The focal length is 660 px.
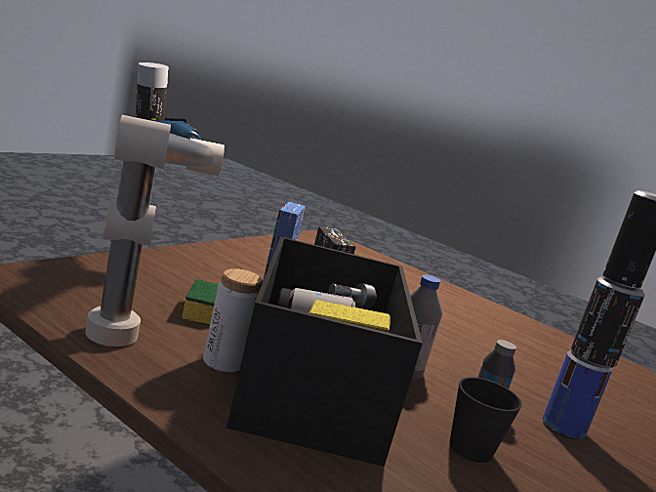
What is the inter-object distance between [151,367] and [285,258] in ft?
0.904

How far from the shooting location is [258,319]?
771 mm

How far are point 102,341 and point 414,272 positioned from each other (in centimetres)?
91.4

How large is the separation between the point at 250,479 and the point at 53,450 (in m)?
1.471

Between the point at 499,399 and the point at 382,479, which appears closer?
the point at 382,479

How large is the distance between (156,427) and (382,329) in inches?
11.59

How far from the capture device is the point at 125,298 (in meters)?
0.925

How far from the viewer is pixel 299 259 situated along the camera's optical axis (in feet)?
3.468

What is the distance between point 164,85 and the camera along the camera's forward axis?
135.3 cm

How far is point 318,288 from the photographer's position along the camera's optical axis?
1.069 m

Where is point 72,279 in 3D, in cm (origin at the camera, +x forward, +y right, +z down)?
(111.6, -43.6, 5.8)

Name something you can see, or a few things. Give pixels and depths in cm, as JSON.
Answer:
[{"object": "can", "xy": [606, 323], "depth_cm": 96.2}, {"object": "jar", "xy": [231, 319], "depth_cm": 91.0}]

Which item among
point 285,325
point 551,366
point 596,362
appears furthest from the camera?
point 551,366

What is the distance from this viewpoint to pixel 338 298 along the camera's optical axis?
919mm

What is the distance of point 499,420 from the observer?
0.854 m

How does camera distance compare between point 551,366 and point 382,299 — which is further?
point 551,366

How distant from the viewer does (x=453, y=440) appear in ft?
2.939

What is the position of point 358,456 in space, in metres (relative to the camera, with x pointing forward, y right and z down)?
(0.815, 0.038, 0.258)
